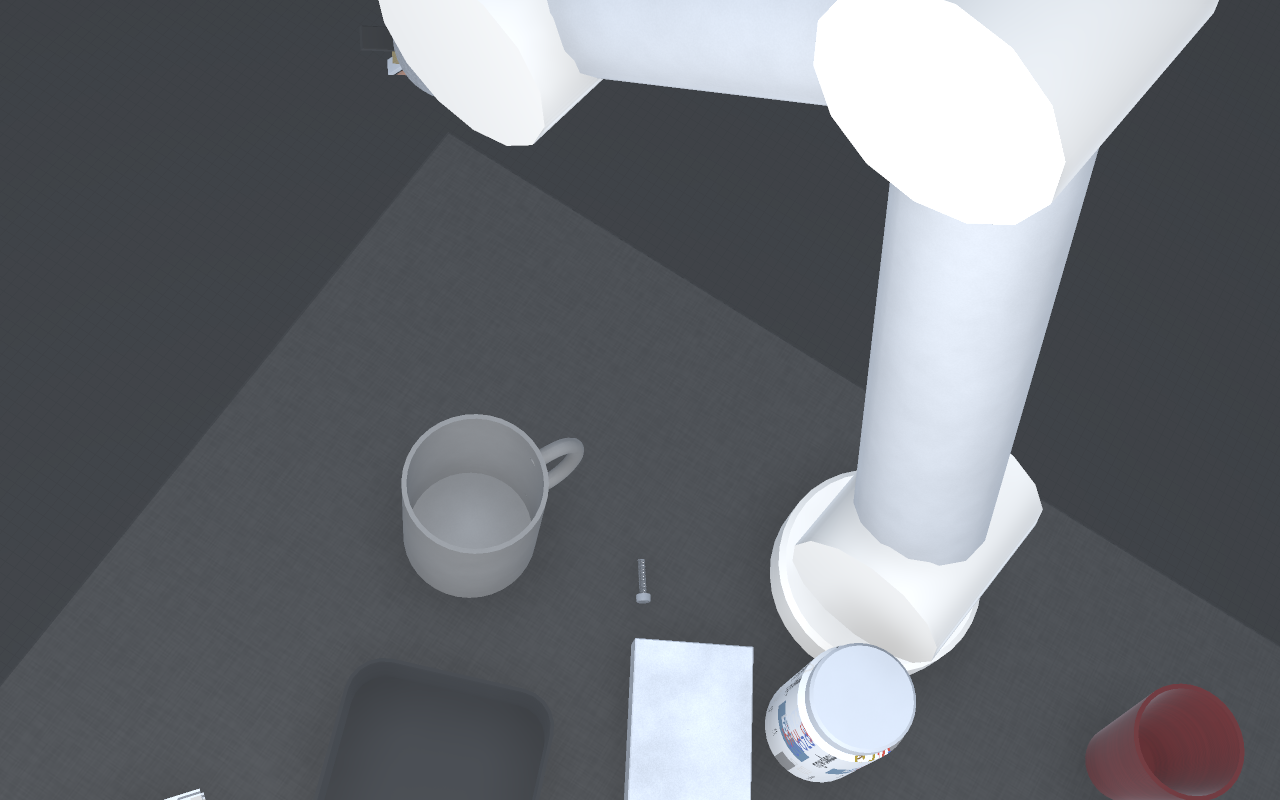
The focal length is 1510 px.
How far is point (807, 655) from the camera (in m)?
1.009
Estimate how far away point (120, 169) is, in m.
1.955
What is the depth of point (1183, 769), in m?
0.976
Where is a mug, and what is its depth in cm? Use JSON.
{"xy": [477, 502], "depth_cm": 101.3}
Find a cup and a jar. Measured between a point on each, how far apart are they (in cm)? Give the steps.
Cup: pixel (1171, 747), depth ≈ 99.1 cm
Jar: pixel (840, 712), depth ≈ 87.8 cm
Gap in the image plane ≈ 23.7 cm
Depth gap = 99.1 − 87.8 = 11.3 cm
Distance = √(gap in the image plane² + depth gap²) = √(23.7² + 11.3²) = 26.3 cm
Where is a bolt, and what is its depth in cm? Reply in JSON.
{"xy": [642, 584], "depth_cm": 100.5}
